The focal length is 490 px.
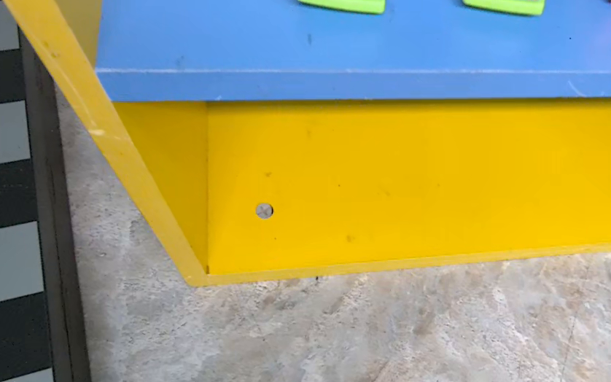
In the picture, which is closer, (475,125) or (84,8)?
(84,8)

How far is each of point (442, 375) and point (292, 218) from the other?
12.3cm

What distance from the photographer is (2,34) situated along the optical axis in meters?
0.34

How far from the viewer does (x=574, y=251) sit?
0.931ft

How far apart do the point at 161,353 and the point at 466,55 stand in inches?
8.11

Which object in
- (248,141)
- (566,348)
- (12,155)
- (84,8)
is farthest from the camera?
(248,141)

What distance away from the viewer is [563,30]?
183mm

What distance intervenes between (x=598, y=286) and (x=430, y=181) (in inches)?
4.92

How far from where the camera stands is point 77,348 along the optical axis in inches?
10.51

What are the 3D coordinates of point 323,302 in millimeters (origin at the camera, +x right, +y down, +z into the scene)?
(10, 60, 284)

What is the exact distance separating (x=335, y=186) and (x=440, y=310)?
96 mm

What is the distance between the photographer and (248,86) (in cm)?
18.0

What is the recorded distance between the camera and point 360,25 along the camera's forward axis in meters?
0.18

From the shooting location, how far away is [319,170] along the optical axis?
31.8 centimetres

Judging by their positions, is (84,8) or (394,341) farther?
(394,341)

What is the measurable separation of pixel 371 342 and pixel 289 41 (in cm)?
15.7

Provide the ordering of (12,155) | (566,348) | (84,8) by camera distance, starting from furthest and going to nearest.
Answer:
(12,155) → (566,348) → (84,8)

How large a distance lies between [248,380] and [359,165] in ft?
0.45

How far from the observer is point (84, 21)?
175mm

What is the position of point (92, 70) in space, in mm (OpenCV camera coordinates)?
(-58, -30, 174)

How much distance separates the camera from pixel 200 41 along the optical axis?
7.14 inches

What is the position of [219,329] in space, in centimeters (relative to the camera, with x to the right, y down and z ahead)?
(-4.5, 7.2, 28.0)

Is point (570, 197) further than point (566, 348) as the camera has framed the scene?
Yes
